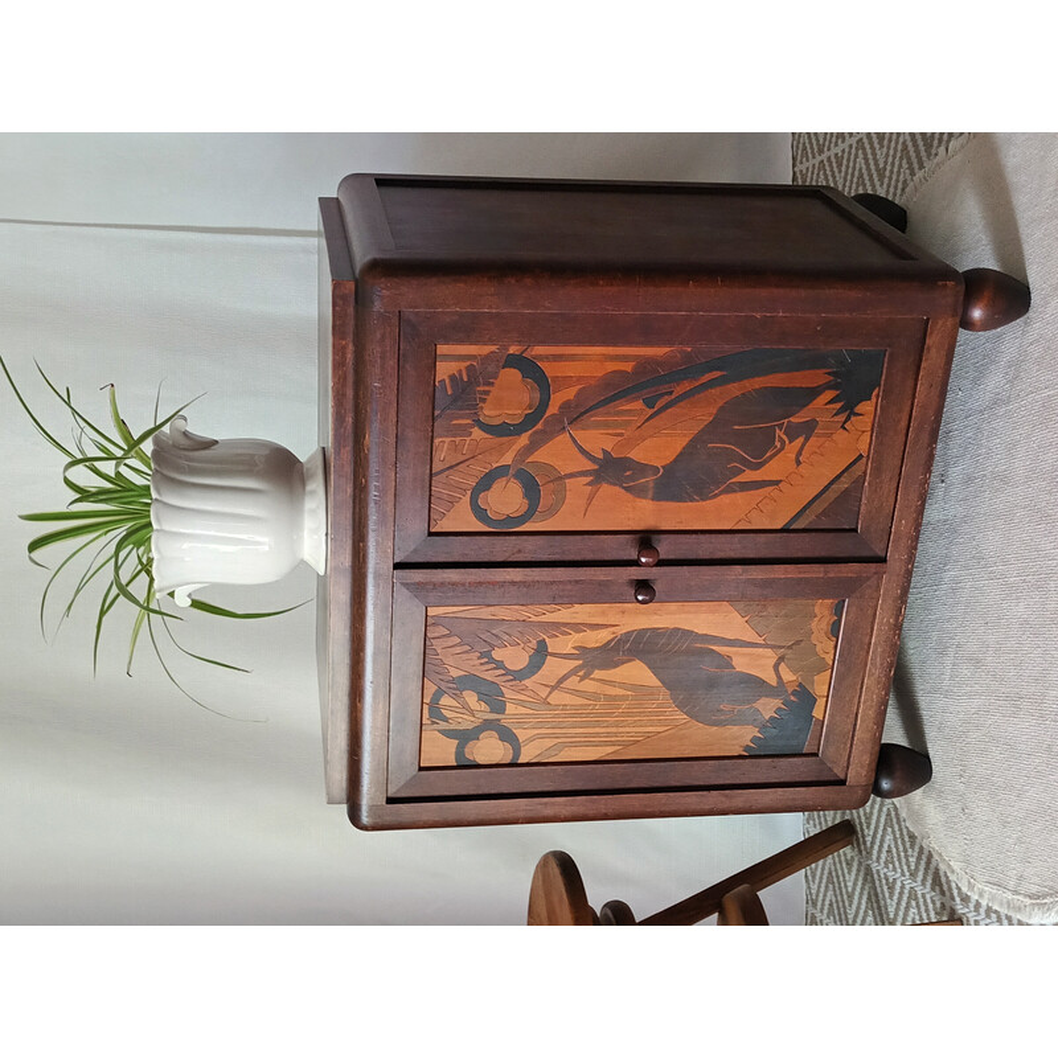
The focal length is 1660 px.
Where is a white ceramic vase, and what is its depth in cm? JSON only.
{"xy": [232, 511], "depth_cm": 214.0}
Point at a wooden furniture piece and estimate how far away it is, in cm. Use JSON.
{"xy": [620, 497], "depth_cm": 209.1}
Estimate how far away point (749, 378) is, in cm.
205.5
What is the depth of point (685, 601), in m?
2.17
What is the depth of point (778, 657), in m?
2.23
